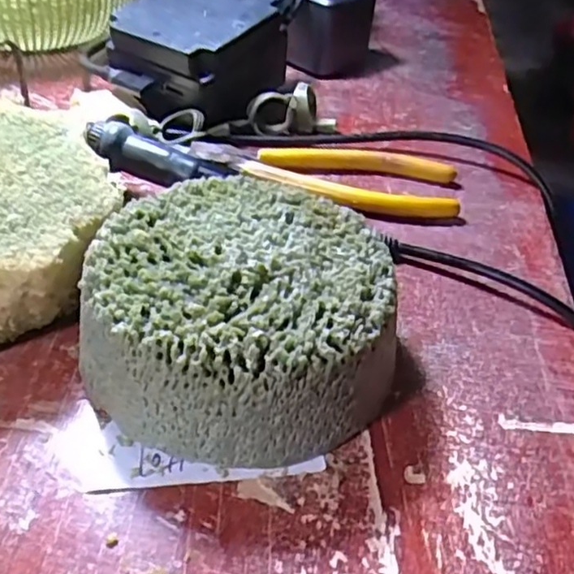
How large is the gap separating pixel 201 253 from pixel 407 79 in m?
0.305

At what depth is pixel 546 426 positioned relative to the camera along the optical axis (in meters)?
0.220

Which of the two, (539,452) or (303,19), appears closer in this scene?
(539,452)

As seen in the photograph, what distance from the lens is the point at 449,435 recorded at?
0.700 ft

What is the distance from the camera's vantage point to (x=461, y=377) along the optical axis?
0.235 m

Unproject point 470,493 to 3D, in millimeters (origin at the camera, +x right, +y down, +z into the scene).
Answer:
(58, 65, 196)

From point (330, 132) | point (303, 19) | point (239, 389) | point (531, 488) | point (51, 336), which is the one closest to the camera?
point (239, 389)

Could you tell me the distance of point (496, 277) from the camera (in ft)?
0.897

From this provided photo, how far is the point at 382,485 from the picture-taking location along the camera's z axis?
0.196 metres

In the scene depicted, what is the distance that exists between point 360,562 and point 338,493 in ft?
0.074

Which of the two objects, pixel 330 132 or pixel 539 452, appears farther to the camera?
pixel 330 132

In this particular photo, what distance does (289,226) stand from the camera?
0.733 ft

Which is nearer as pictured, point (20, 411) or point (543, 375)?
point (20, 411)

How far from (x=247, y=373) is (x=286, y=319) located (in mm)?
22

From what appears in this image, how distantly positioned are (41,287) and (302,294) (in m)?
0.086

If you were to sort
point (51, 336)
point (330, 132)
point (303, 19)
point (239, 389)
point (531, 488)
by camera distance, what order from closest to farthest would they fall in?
point (239, 389)
point (531, 488)
point (51, 336)
point (330, 132)
point (303, 19)

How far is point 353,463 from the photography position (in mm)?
201

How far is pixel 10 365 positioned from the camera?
0.728ft

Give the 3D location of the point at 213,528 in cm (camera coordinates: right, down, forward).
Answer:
(-2.1, 7.0, 18.1)

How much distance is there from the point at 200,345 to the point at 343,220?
81 millimetres

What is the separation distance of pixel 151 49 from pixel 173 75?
1.7 cm

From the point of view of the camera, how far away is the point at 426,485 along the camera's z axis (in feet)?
0.647

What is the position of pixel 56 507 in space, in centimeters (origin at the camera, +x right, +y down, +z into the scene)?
(-6.7, 6.4, 18.2)
